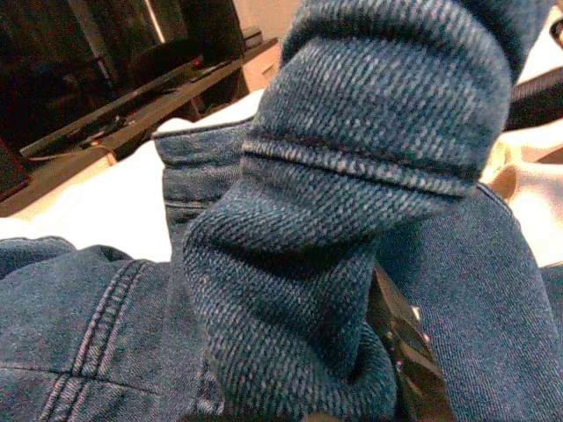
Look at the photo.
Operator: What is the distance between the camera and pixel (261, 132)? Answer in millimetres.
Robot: Roughly 62 millimetres
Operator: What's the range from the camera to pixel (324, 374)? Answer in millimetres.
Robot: Roughly 58 millimetres
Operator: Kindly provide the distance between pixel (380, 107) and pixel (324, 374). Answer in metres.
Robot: Roughly 0.043 metres
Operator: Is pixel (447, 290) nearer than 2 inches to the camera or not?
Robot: No
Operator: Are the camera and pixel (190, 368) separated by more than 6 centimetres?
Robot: Yes
